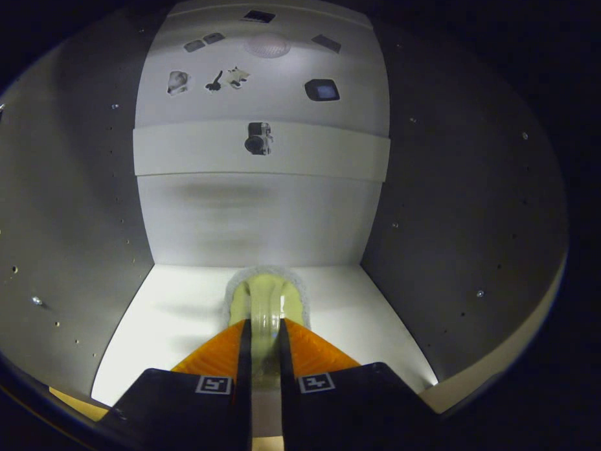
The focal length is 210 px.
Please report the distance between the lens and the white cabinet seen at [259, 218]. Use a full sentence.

As far as I can tell, the white cabinet seen at [259, 218] is 28.3 centimeters from the camera.

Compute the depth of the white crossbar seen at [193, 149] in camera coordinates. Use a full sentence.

Looking through the camera, the white crossbar seen at [193, 149] is about 22.1 centimeters away.

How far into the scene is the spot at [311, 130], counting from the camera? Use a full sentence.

In this image, the depth of the spot at [311, 130] is roughly 24.2 centimeters.

